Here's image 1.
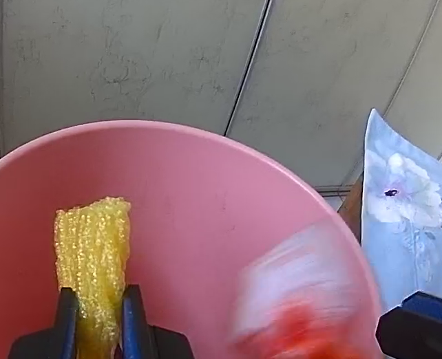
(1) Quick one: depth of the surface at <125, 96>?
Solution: About 644 millimeters.
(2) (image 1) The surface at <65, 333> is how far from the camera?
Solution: Roughly 91 millimeters.
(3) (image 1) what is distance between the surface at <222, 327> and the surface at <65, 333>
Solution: 249 millimeters
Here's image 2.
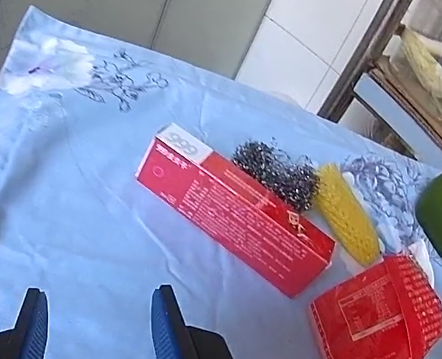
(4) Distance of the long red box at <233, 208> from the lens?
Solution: About 267 millimeters from the camera.
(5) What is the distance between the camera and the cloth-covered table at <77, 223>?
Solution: I'd say 241 millimeters.
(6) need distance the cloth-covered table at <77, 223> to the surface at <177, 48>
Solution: My estimate is 881 millimeters.
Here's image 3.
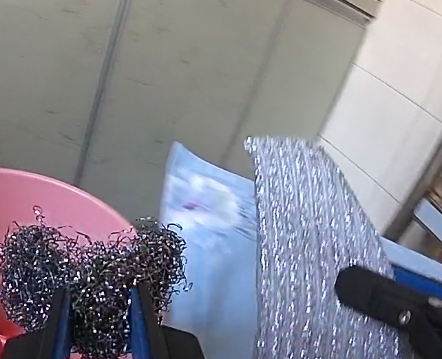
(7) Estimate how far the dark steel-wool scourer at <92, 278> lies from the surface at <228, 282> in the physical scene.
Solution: Roughly 216 millimeters.
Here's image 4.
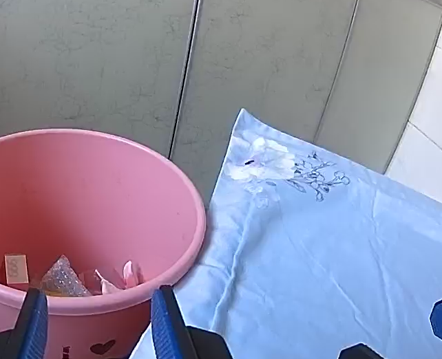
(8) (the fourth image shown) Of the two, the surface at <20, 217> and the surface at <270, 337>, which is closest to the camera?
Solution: I'd say the surface at <270, 337>.
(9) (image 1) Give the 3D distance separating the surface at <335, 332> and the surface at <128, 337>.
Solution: 158 millimeters or so.
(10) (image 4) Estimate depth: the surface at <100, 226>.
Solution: Estimated at 451 millimeters.
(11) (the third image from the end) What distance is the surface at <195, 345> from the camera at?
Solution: About 94 millimeters from the camera.
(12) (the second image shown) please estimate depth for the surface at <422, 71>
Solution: The depth is 622 millimeters.
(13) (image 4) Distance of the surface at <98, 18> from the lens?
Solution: 671 millimeters from the camera.
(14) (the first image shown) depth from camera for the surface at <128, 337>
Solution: The camera is 94 millimeters from the surface at <128, 337>.
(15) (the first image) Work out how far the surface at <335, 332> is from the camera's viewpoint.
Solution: 218 millimeters, roughly.
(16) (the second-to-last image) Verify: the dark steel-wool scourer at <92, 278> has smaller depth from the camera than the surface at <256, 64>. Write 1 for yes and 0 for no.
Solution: 1
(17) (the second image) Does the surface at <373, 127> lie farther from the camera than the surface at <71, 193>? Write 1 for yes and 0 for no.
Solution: 1
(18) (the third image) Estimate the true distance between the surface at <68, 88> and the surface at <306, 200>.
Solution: Close to 598 millimeters.
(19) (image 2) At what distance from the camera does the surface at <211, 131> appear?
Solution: I'd estimate 364 millimeters.
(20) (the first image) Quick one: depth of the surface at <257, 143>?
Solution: It's roughly 833 millimeters from the lens.
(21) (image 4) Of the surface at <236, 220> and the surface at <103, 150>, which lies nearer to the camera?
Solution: I'd say the surface at <236, 220>.
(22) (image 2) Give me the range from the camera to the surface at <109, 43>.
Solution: 377 millimeters.
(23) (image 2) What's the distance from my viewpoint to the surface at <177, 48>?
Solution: About 1045 millimeters from the camera.
